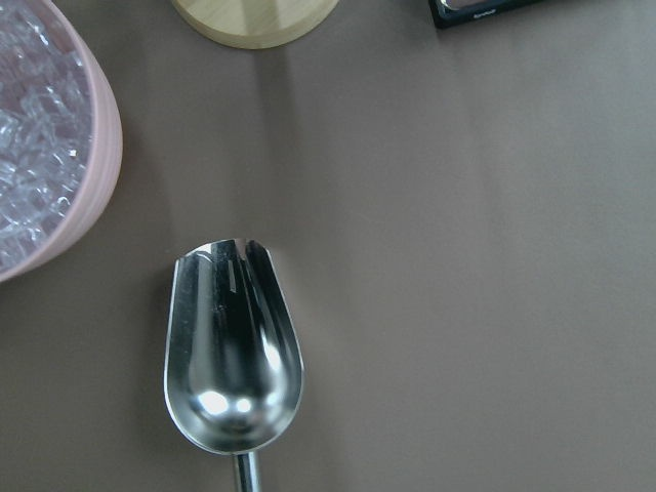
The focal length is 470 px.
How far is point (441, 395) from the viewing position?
35.7 centimetres

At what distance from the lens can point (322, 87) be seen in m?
0.364

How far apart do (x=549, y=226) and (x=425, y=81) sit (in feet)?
0.470

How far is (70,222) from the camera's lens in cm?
26.9

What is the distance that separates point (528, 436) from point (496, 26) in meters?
0.309

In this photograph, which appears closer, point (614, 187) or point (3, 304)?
point (614, 187)

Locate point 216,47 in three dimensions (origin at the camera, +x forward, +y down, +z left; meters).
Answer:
(0.368, -0.153, 0.087)

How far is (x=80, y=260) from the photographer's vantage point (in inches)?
14.70

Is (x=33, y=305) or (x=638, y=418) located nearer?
(x=638, y=418)

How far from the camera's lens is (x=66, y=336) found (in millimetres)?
372

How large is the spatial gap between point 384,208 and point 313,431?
17.9cm

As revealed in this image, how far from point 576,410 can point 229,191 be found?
0.310 meters

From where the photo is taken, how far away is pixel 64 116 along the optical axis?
1.049 feet

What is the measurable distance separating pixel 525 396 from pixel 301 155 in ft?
0.813

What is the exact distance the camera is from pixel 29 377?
1.224 feet

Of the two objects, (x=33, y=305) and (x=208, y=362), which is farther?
(x=33, y=305)

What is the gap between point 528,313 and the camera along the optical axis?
0.354 m

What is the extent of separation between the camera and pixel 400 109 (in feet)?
1.185

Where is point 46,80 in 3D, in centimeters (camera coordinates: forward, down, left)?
(32.0, -11.1, 19.1)

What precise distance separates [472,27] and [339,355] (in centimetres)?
26.8

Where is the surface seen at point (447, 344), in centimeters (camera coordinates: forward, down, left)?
(35.8, 7.6, -8.9)
